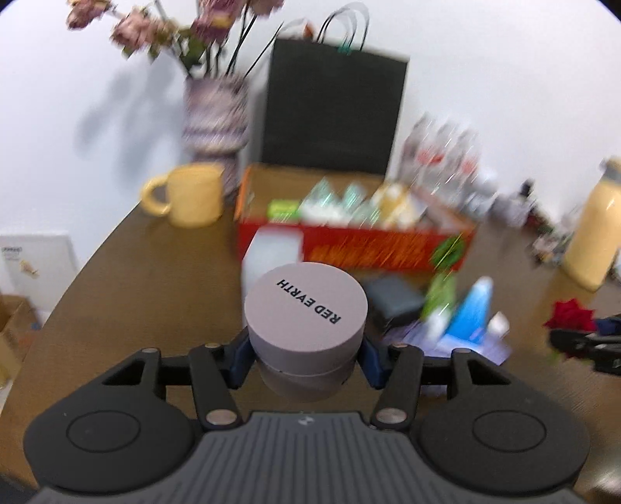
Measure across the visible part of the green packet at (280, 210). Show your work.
True size ≈ 4.8 cm
Edges: (267, 210), (297, 211)
Apparent size = √((297 - 267)² + (211 - 210)²) = 30 px
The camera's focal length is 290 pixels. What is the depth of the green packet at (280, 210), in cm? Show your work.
Depth = focal length × true size / apparent size = 290 × 4.8 / 30 = 46.4 cm
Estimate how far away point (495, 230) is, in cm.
62.0
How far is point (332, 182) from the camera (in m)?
0.52
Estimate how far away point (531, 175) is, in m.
0.70
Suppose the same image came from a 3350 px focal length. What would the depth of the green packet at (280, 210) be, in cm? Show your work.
Depth = focal length × true size / apparent size = 3350 × 4.8 / 30 = 536.0 cm
